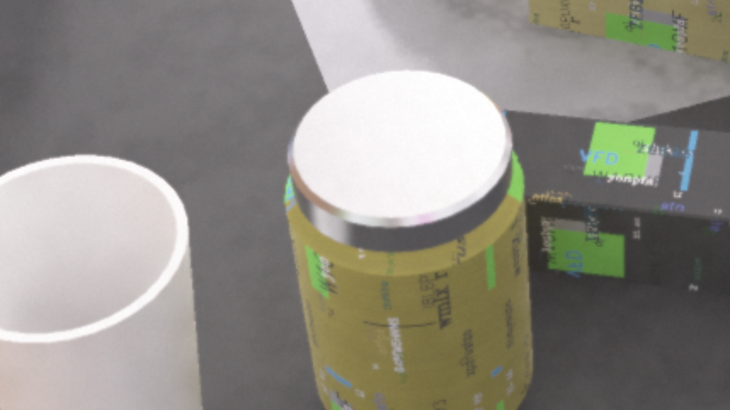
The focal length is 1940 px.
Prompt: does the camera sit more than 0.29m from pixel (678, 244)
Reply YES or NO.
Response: YES

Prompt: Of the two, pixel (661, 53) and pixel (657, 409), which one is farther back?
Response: pixel (661, 53)

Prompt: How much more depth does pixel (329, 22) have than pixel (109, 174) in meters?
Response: approx. 0.211m

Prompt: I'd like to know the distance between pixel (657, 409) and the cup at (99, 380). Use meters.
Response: approx. 0.196m

